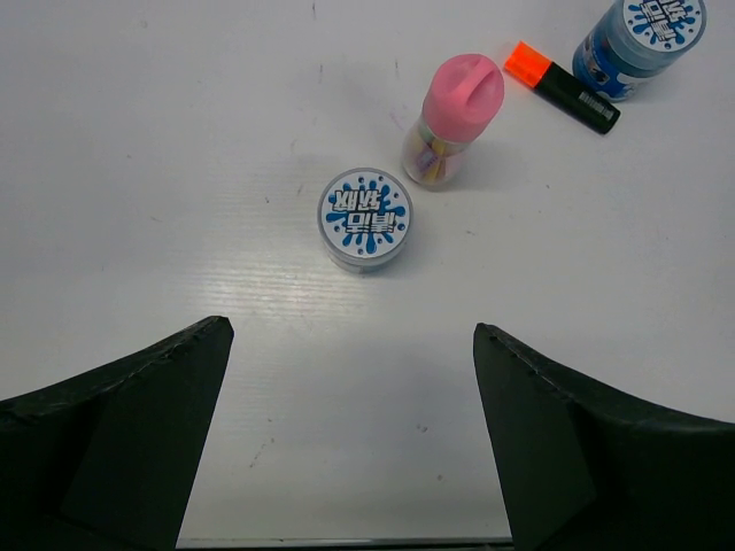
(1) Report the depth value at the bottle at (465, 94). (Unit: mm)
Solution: 241 mm
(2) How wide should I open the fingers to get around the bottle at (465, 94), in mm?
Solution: 38 mm
